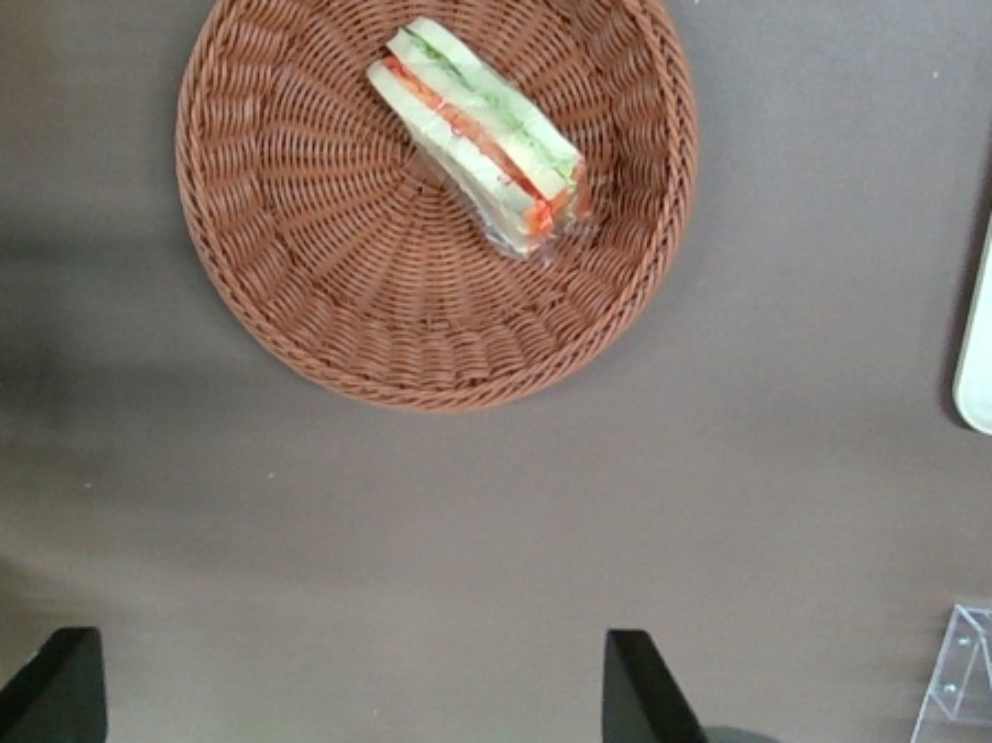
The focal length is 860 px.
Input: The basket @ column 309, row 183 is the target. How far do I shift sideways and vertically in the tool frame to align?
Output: left: 5.7 centimetres, up: 10.5 centimetres
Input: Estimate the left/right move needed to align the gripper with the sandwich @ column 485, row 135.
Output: right: 4.4 centimetres
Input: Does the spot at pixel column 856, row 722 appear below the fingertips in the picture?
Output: yes
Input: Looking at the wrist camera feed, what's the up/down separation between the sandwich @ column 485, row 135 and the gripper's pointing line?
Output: up: 12.4 centimetres
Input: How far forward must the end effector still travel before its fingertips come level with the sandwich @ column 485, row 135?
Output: 29.0 centimetres
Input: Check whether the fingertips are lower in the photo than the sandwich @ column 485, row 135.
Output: yes
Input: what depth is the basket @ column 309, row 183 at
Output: 52.7 centimetres
